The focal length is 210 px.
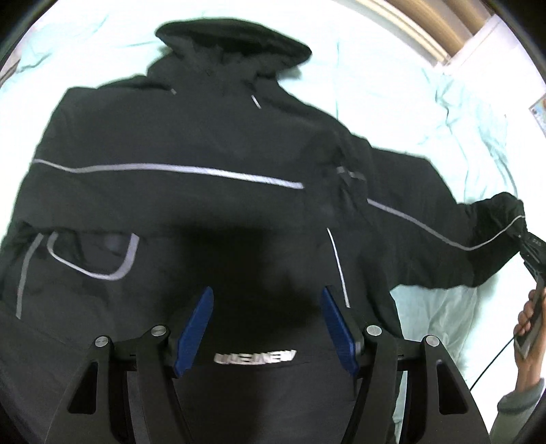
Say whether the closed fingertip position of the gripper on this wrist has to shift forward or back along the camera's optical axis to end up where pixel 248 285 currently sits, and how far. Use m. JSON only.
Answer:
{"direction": "forward", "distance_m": 0.057}

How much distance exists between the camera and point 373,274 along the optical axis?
221 millimetres

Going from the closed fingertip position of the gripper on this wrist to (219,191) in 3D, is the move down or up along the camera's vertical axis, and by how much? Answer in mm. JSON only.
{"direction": "up", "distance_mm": 75}

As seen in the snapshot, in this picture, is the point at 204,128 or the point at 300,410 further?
the point at 204,128

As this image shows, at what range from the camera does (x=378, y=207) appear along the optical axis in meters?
0.24

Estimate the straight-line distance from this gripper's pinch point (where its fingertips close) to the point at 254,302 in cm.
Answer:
6.1

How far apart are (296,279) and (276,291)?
24 millimetres

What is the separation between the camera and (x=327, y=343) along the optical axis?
18.3 centimetres

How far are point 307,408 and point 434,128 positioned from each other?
640 millimetres

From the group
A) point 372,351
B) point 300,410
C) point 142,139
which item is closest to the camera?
point 372,351

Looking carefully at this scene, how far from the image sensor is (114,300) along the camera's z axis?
145 millimetres

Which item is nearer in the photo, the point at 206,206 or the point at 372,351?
the point at 372,351

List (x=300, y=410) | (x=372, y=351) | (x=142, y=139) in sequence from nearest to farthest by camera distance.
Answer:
(x=372, y=351)
(x=300, y=410)
(x=142, y=139)

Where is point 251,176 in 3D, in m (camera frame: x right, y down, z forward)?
(-0.019, -0.058, 0.213)

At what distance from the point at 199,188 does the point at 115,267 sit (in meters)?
0.11

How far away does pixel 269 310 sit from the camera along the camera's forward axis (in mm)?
183

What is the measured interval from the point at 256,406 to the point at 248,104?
1.156 feet

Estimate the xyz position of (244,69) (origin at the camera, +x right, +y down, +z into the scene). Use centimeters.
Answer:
(-4.1, -26.7, 27.0)

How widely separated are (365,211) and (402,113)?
1.164ft

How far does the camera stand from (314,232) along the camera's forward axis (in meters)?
0.22

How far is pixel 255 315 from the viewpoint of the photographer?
7.01 inches

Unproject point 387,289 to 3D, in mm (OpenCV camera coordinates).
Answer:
(142, 69, 218)

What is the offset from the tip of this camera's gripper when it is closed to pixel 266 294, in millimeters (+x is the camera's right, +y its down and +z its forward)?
(-3, 23, 58)

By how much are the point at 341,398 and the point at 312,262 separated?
0.16 m

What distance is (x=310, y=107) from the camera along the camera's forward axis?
0.28 metres

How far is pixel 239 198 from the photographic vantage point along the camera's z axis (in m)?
0.20

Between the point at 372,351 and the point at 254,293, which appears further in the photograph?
the point at 254,293
